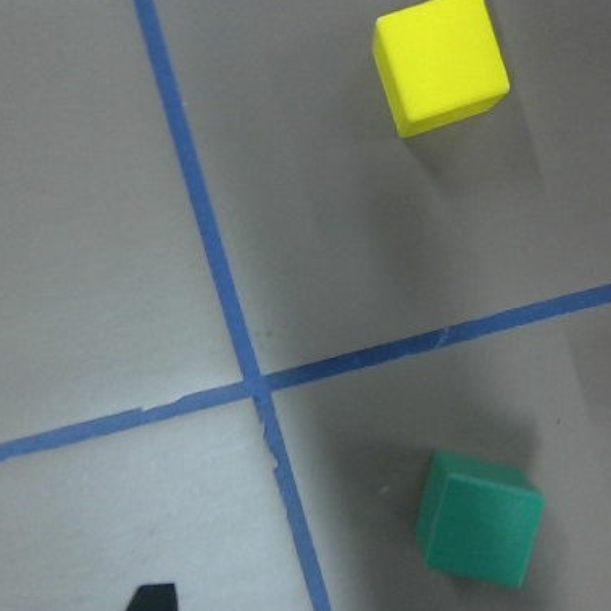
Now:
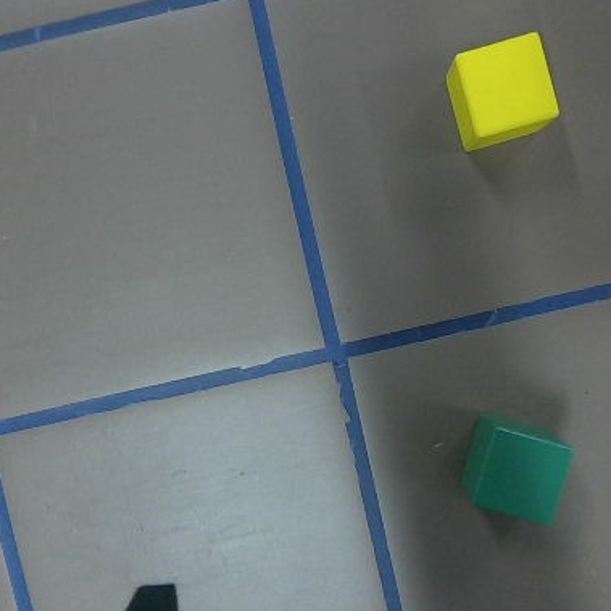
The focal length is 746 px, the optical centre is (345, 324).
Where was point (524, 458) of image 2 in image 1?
[482, 512]
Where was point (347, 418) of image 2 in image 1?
[274, 462]
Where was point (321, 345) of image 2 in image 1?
[238, 378]
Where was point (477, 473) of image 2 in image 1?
[427, 530]
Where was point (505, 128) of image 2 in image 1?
[444, 108]
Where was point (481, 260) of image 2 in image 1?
[425, 268]
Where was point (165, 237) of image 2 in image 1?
[40, 256]
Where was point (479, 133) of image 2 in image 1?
[412, 114]
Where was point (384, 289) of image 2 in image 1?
[310, 308]
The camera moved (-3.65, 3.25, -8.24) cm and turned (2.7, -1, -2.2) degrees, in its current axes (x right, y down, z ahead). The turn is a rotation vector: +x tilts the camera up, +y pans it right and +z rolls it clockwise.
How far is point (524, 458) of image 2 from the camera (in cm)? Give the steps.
In image 1: (482, 512)
Lens distortion: small
Corrected for the turn = (482, 512) rotated by (-2.7, 1, 2.2) degrees = (489, 556)
Disparity in y = 556 - 458 = 98 px
Pixels from centre = 556 - 324 = 232 px
Depth = (focal length * move down - pixels from centre * move ahead) / disparity = (746 * 3.25 - 232 * (-8.24)) / 98 = (2424.5 - (-1911.68)) / 98 = 4336.18 / 98 = 44.2 cm
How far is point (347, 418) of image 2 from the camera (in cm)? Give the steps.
In image 1: (274, 462)
Lens distortion: small
Corrected for the turn = (274, 462) rotated by (-2.7, 1, 2.2) degrees = (281, 496)
Disparity in y = 496 - 418 = 78 px
Pixels from centre = 496 - 324 = 172 px
Depth = (focal length * move down - pixels from centre * move ahead) / disparity = (746 * 3.25 - 172 * (-8.24)) / 78 = (2424.5 - (-1417.28)) / 78 = 3841.78 / 78 = 49.3 cm
